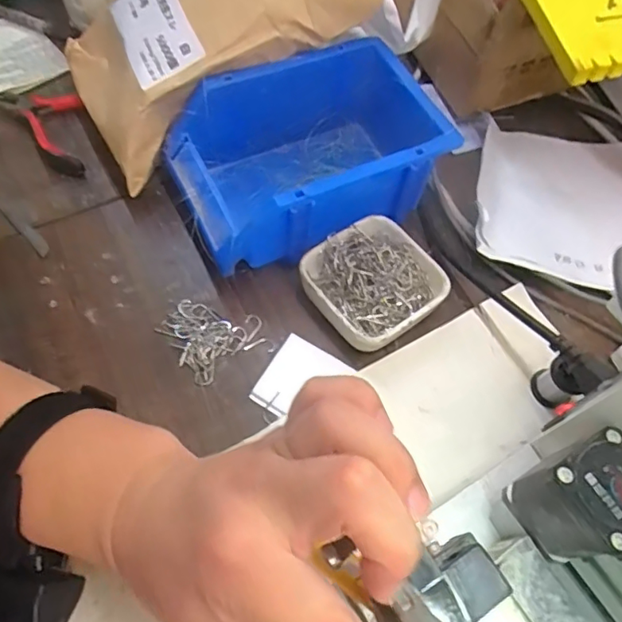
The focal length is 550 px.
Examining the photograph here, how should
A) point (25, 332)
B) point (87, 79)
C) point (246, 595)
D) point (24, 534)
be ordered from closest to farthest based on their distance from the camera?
point (246, 595) < point (24, 534) < point (25, 332) < point (87, 79)

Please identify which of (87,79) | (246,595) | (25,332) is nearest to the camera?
(246,595)

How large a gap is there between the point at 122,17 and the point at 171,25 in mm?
48

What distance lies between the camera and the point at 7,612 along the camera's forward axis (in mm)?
253

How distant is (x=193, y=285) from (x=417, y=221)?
0.595 ft

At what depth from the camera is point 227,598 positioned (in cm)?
18.0

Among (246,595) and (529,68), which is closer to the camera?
(246,595)

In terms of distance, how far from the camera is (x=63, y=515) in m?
0.250

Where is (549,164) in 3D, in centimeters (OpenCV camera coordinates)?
(19.2, -11.8, 43.8)

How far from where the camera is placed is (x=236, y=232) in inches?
13.98

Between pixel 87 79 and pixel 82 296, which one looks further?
pixel 87 79

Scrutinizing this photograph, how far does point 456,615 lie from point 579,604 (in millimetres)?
111

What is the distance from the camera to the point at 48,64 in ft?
1.615

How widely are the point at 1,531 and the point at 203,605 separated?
12.5cm

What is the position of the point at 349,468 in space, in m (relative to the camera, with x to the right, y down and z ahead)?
(0.012, 0.048, 0.167)

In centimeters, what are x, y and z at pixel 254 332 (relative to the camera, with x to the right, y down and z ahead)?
(-3.9, 1.5, 37.6)

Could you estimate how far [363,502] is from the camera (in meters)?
0.165

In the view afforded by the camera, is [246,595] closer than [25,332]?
Yes

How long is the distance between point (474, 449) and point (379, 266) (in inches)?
5.27

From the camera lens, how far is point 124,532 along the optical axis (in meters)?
0.226

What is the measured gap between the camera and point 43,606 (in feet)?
0.837

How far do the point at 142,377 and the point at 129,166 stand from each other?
158 millimetres

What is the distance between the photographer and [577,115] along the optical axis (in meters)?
0.497
